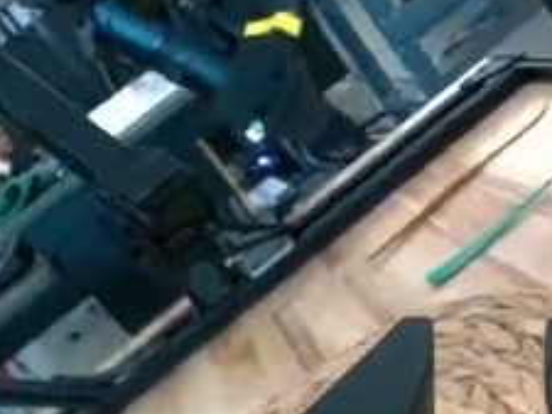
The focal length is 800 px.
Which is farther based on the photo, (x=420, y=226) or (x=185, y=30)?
(x=420, y=226)

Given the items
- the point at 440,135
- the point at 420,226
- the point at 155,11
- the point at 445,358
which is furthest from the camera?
the point at 440,135

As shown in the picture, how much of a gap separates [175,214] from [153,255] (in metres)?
0.042

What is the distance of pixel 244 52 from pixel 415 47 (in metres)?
3.146

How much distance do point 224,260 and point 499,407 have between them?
0.428 metres

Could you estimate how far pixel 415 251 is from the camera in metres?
0.603

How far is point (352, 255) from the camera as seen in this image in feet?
2.250

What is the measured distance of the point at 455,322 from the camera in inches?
17.82

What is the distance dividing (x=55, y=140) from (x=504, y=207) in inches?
15.15

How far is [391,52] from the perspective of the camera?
359.0 centimetres

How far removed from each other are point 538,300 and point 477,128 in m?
0.349

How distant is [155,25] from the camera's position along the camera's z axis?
1.812 feet

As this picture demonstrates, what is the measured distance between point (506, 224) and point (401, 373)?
18.84 inches

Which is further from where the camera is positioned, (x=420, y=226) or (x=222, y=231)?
(x=222, y=231)

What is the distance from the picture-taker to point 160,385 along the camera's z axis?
735 millimetres

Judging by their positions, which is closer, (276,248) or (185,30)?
(185,30)

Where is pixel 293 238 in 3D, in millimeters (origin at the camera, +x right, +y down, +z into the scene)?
(20, 31, 777)

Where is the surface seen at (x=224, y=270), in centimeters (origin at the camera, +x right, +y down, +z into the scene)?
(-4.3, 5.9, 75.7)

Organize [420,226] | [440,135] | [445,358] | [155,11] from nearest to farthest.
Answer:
1. [445,358]
2. [155,11]
3. [420,226]
4. [440,135]

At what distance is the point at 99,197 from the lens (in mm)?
726

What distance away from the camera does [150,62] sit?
564mm

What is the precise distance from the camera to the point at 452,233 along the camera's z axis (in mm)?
584

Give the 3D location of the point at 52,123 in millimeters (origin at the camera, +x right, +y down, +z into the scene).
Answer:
(-183, -70, 724)
